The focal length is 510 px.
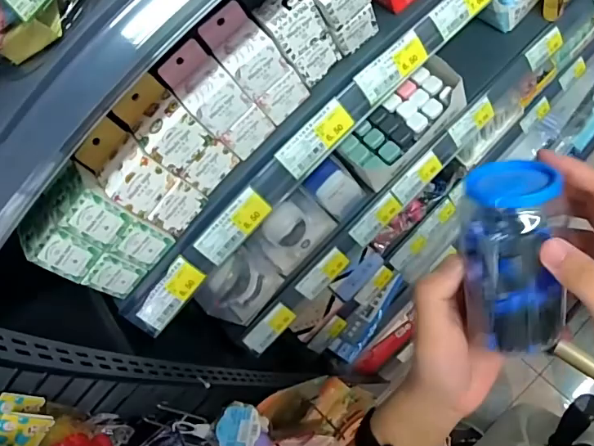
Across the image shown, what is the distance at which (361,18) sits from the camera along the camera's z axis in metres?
0.461

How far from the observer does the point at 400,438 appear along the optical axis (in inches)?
13.44

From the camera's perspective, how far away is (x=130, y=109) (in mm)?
433

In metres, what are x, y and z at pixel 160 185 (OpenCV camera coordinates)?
(-0.127, -0.031, 0.452)

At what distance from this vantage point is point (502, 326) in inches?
11.69

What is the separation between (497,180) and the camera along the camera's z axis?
0.280 m

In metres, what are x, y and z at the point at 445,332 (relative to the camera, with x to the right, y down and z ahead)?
(0.092, 0.072, 0.309)

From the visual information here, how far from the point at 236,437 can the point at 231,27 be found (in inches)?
18.15

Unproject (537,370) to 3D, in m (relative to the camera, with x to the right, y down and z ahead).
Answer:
(0.674, 0.449, 1.312)

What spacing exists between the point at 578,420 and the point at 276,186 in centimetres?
38.9

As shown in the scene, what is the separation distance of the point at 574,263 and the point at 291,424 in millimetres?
679

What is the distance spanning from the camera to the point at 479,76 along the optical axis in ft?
2.319

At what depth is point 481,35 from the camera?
2.361ft

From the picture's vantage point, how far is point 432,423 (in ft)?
1.097

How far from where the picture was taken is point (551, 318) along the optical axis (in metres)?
0.294
